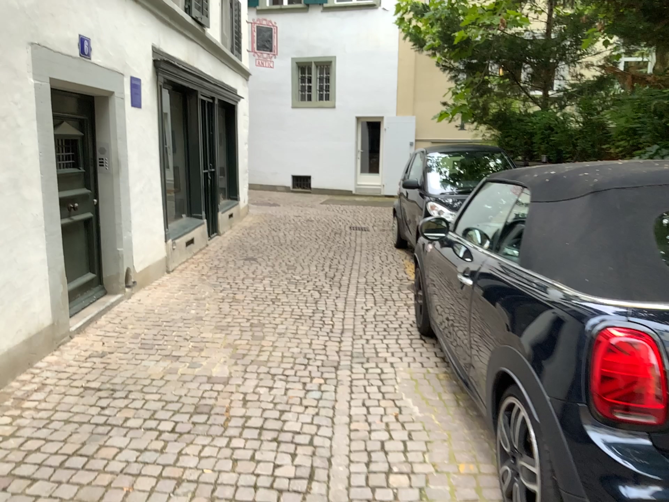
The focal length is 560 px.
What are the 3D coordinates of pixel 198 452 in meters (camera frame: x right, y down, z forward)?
(-0.64, 0.99, 2.75)

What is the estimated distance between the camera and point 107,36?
4.70m

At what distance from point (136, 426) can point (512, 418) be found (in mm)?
1928

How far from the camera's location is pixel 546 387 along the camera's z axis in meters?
1.97

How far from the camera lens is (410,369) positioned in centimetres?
392

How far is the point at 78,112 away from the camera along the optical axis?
448 cm

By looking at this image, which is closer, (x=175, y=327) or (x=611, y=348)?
(x=611, y=348)

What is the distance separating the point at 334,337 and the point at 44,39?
297 cm

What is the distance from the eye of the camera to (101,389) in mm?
3426

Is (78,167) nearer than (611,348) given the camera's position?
No

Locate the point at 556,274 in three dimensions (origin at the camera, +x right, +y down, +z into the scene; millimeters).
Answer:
(872, 89, 2143)

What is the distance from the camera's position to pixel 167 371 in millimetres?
3746

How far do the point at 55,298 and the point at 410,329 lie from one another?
9.13ft

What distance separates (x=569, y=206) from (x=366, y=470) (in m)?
1.52

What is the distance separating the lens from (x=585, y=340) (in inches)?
69.8

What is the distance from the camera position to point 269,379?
369cm

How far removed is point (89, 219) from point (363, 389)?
108 inches

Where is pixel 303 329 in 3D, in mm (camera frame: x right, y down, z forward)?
(-219, 662, 4738)

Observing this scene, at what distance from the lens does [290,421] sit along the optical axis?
313 cm

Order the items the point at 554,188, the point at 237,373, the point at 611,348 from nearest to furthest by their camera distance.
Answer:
1. the point at 611,348
2. the point at 554,188
3. the point at 237,373

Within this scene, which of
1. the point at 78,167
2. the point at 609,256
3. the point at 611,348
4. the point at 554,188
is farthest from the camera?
the point at 78,167

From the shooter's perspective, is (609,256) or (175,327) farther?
(175,327)

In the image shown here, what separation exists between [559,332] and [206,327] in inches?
133
